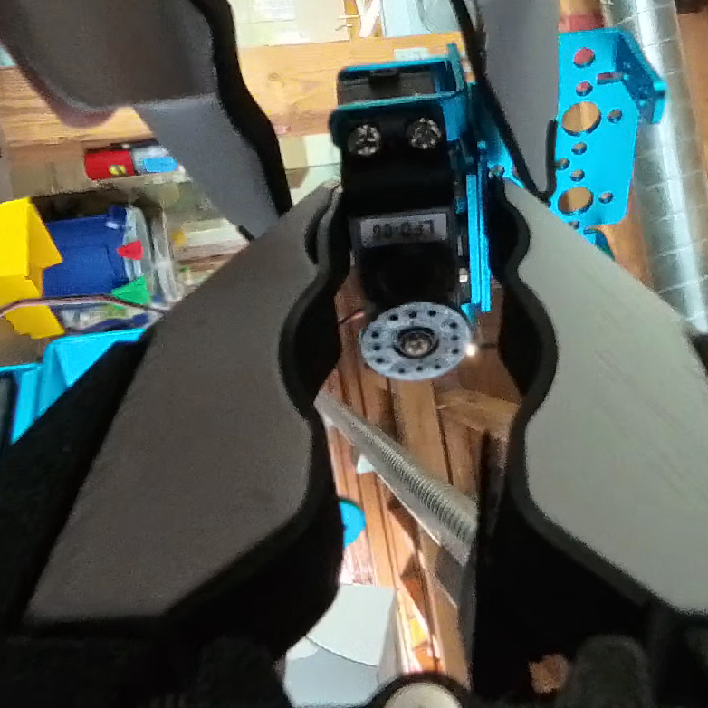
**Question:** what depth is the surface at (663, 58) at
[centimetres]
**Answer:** ~236.4 cm

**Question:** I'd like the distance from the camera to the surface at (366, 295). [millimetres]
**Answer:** ~136 mm

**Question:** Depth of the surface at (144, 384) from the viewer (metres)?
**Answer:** ~0.091 m

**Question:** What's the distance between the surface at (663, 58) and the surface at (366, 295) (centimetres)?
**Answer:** ~269.9 cm

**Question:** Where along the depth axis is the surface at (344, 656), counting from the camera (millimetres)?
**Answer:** ~443 mm

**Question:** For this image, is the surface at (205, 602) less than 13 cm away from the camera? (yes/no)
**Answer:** Yes

